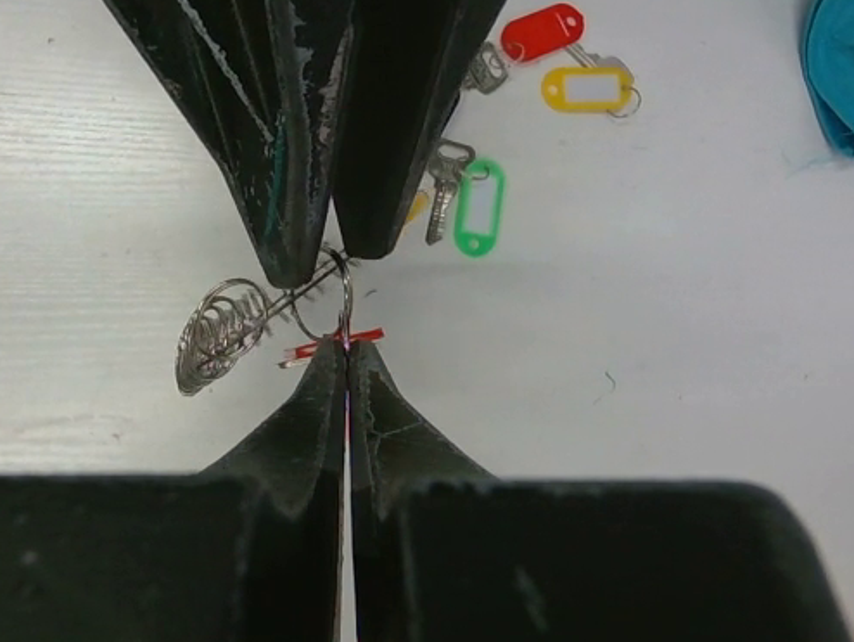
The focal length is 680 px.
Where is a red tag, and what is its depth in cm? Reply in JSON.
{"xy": [536, 33], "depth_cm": 34.2}
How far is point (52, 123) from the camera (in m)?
0.298
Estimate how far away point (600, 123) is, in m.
0.350
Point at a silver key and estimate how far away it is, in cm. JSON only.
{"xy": [452, 158], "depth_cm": 33.2}
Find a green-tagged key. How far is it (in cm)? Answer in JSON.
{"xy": [483, 180], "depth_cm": 33.4}
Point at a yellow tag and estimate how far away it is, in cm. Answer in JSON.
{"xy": [571, 89], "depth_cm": 34.6}
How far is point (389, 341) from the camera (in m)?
0.322
